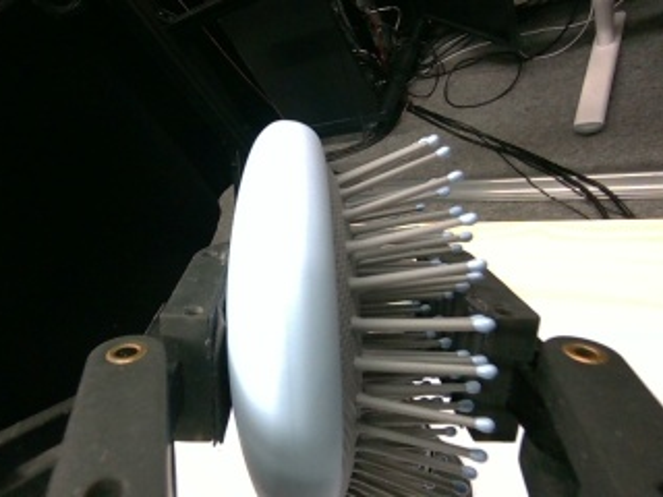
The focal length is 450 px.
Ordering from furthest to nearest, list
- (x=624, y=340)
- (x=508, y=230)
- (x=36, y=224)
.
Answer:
(x=36, y=224) > (x=508, y=230) > (x=624, y=340)

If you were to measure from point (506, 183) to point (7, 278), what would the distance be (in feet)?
4.307

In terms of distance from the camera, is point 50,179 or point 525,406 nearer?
point 525,406

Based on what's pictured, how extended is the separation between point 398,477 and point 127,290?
132.2cm

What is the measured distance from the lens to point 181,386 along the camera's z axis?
0.073m

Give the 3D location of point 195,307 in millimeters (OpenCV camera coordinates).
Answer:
(-23, 10, 75)

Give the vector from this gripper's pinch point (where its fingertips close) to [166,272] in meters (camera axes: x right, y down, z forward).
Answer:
(-0.520, 0.069, 1.272)

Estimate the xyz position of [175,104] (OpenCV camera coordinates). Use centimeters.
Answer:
(-49.6, -45.7, 138.6)

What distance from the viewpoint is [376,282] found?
0.273ft

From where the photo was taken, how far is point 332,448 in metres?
0.067

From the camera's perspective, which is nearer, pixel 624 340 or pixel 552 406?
pixel 552 406

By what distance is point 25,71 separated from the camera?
3.168 ft

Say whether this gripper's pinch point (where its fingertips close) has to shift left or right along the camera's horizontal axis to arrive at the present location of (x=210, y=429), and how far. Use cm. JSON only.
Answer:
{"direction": "left", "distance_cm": 1.9}

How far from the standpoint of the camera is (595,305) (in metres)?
0.356

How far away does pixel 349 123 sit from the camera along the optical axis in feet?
5.511

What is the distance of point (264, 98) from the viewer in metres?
1.500

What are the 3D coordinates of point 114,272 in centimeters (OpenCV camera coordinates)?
(-61.2, 6.7, 122.2)

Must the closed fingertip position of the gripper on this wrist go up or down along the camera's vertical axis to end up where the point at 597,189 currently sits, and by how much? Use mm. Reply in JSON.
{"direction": "up", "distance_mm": 153}

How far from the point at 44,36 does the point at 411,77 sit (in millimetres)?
1278

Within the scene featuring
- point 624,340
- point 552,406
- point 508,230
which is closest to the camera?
point 552,406

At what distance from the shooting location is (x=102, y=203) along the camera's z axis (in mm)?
1180

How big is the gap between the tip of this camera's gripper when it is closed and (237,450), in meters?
0.367

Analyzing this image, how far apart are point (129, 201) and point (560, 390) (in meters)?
1.350

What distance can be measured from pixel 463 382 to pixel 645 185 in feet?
4.206

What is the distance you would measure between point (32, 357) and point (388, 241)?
1.225m

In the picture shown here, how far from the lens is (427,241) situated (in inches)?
3.41

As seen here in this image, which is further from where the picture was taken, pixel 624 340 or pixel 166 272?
pixel 166 272
